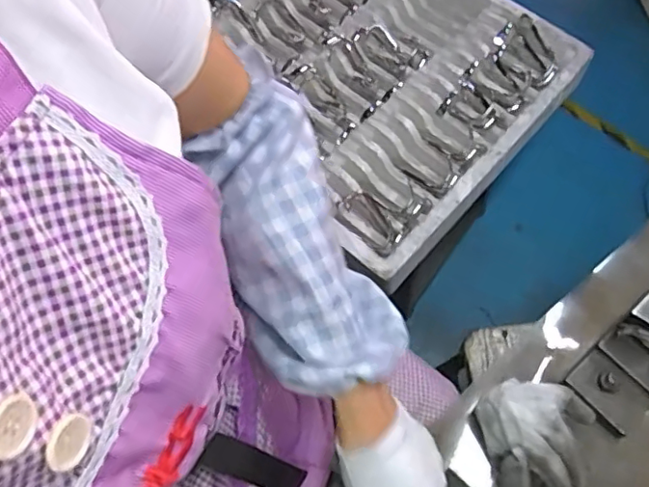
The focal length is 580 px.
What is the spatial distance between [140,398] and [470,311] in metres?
1.142

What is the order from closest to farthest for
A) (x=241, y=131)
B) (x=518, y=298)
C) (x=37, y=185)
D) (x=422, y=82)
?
(x=37, y=185)
(x=241, y=131)
(x=422, y=82)
(x=518, y=298)

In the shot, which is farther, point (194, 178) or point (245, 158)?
point (245, 158)

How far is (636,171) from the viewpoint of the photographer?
4.547 feet

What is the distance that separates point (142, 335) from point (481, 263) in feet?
4.091

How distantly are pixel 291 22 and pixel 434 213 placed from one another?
1.476 ft

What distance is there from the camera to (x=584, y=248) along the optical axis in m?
1.364

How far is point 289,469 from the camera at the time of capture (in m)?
0.489

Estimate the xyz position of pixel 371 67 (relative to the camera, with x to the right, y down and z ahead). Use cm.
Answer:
(8.2, -30.4, 98.1)

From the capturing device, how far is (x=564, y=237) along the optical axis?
139.7 centimetres

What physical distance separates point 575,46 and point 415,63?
0.278m

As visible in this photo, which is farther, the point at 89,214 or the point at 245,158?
the point at 245,158

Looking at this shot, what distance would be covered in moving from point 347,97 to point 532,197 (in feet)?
2.373

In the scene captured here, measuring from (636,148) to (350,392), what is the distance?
4.449 feet

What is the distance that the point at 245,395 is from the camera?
44.8cm

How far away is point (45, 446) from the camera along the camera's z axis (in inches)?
8.19

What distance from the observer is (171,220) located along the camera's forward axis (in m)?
0.258

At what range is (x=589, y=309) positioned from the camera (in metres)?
0.538

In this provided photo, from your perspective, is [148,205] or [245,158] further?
[245,158]

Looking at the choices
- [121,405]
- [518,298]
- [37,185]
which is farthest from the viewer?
[518,298]

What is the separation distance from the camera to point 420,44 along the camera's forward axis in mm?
995

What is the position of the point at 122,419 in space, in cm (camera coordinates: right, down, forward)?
(-8.2, 7.1, 24.7)

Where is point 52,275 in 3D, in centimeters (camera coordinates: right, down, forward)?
(-9.7, 1.1, 21.7)
